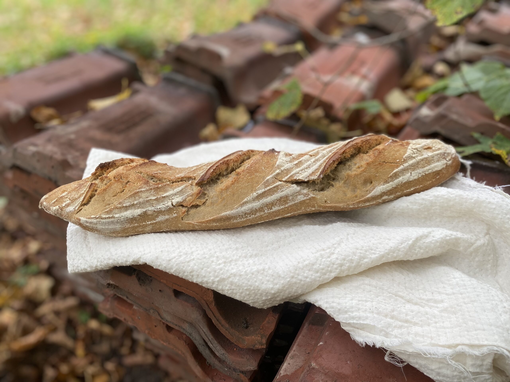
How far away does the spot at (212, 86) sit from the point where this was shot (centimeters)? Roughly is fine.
74
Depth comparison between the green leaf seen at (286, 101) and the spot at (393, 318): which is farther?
green leaf seen at (286, 101)
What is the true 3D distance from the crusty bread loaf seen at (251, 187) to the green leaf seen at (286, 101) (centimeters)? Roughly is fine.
22
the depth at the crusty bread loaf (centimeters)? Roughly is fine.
42
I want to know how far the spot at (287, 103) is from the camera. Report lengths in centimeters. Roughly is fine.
60
